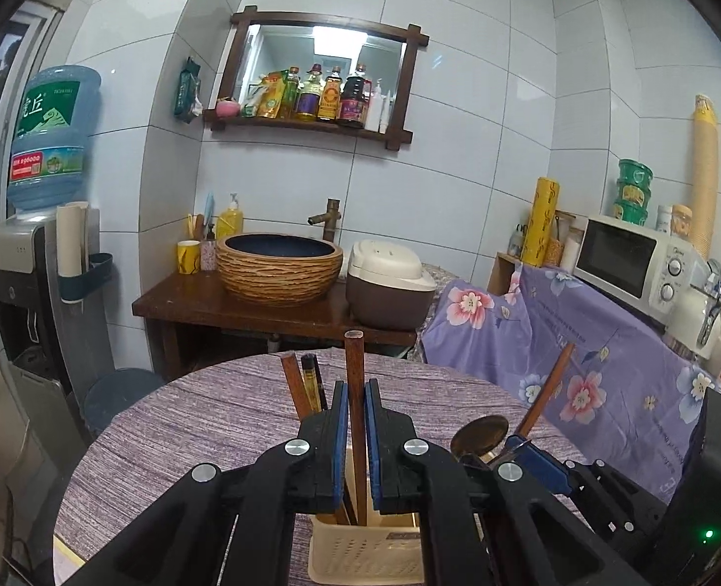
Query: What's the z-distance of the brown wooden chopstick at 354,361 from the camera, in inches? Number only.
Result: 4.8
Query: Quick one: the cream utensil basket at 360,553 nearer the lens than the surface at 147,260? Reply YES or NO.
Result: YES.
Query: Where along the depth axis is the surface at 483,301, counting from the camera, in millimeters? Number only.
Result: 791
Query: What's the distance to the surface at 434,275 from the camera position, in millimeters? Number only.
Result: 1013
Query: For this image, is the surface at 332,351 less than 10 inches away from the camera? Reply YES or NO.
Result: NO.
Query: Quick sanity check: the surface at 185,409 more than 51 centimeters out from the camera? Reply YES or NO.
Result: NO.
